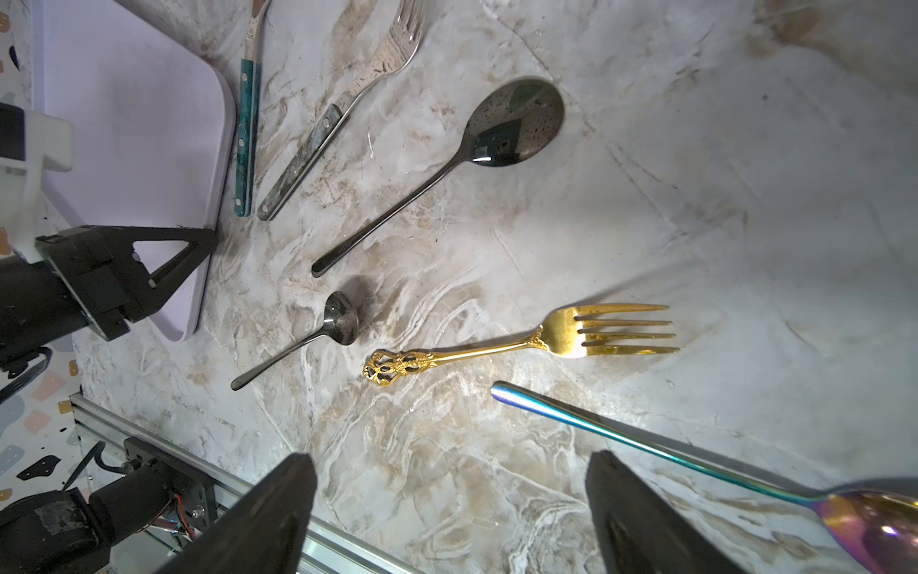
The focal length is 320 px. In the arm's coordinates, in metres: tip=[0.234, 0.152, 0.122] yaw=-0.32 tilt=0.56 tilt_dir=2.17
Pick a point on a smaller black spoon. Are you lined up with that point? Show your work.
Smaller black spoon: pixel (338, 317)
Going straight down, the gripper lands at: (538, 354)
Error right in the image ≈ -0.138 m
Error up in the image ≈ 0.011 m
Image right, in the arm's axes = (cos(yaw), sin(yaw)) = (cos(-0.32), sin(-0.32)) = (0.949, -0.315)
Image up, in the arm's axes = (-sin(yaw), cos(yaw)) = (0.315, 0.949)
Move = error right × image right + error up × image up = -0.138 × (0.949, -0.315) + 0.011 × (0.315, 0.949) = (-0.127, 0.054) m
New position = tip + move = (0.234, 0.152) + (-0.127, 0.054) = (0.107, 0.206) m
Distance to move = √((-0.127)² + 0.054²) = 0.138 m
Lined up (within 0.02 m)? 0.138 ≥ 0.02, so no
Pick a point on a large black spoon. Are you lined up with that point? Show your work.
Large black spoon: pixel (477, 149)
Going straight down, the gripper lands at: (538, 354)
Error right in the image ≈ -0.037 m
Error up in the image ≈ 0.112 m
Image right, in the arm's axes = (cos(yaw), sin(yaw)) = (cos(-0.32), sin(-0.32)) = (0.949, -0.315)
Image up, in the arm's axes = (-sin(yaw), cos(yaw)) = (0.315, 0.949)
Move = error right × image right + error up × image up = -0.037 × (0.949, -0.315) + 0.112 × (0.315, 0.949) = (0.000, 0.118) m
New position = tip + move = (0.234, 0.152) + (0.000, 0.118) = (0.234, 0.270) m
Distance to move = √(0.000² + 0.118²) = 0.118 m
Lined up (within 0.02 m)? 0.118 ≥ 0.02, so no
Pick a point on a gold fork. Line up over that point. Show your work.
Gold fork: pixel (556, 336)
Going straight down, the gripper lands at: (538, 354)
Error right in the image ≈ 0.011 m
Error up in the image ≈ 0.012 m
Image right, in the arm's axes = (cos(yaw), sin(yaw)) = (cos(-0.32), sin(-0.32)) = (0.949, -0.315)
Image up, in the arm's axes = (-sin(yaw), cos(yaw)) = (0.315, 0.949)
Move = error right × image right + error up × image up = 0.011 × (0.949, -0.315) + 0.012 × (0.315, 0.949) = (0.014, 0.008) m
New position = tip + move = (0.234, 0.152) + (0.014, 0.008) = (0.248, 0.160) m
Distance to move = √(0.014² + 0.008²) = 0.016 m
Already lined up (within 0.02 m)? 0.016 < 0.02, so yes
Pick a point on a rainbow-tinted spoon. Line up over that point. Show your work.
Rainbow-tinted spoon: pixel (646, 440)
Going straight down, the gripper lands at: (538, 354)
Error right in the image ≈ 0.059 m
Error up in the image ≈ -0.036 m
Image right, in the arm's axes = (cos(yaw), sin(yaw)) = (cos(-0.32), sin(-0.32)) = (0.949, -0.315)
Image up, in the arm's axes = (-sin(yaw), cos(yaw)) = (0.315, 0.949)
Move = error right × image right + error up × image up = 0.059 × (0.949, -0.315) + (-0.036) × (0.315, 0.949) = (0.045, -0.053) m
New position = tip + move = (0.234, 0.152) + (0.045, -0.053) = (0.279, 0.099) m
Distance to move = √(0.045² + (-0.053)²) = 0.070 m
Already lined up (within 0.02 m)? 0.070 ≥ 0.02, so no
